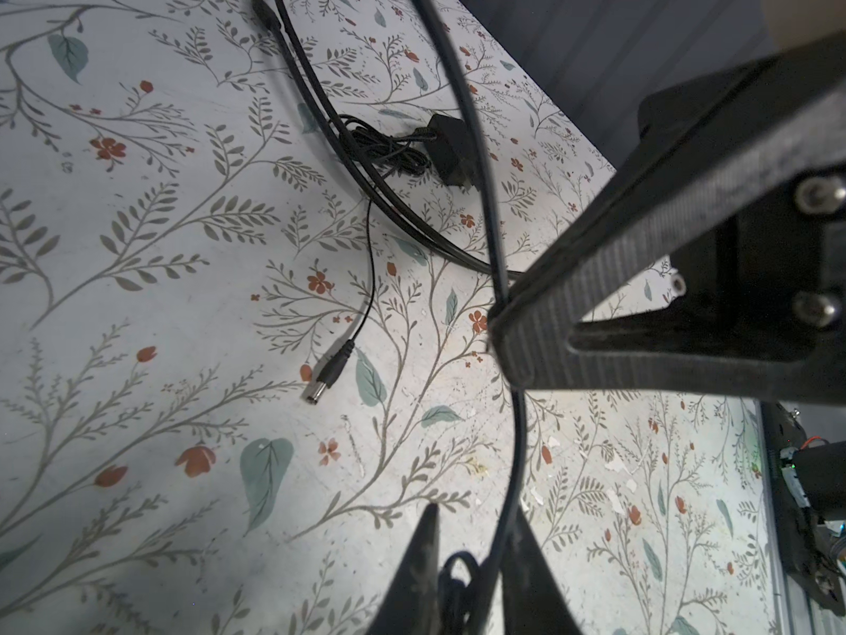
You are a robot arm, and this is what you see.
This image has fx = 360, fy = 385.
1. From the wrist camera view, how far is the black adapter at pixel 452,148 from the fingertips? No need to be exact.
26 centimeters
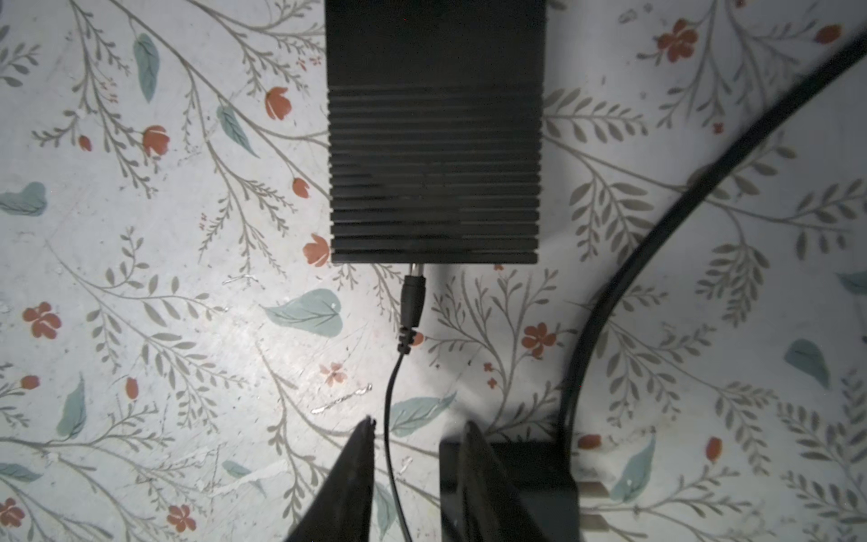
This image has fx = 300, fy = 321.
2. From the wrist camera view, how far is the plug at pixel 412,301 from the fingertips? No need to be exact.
4 centimeters
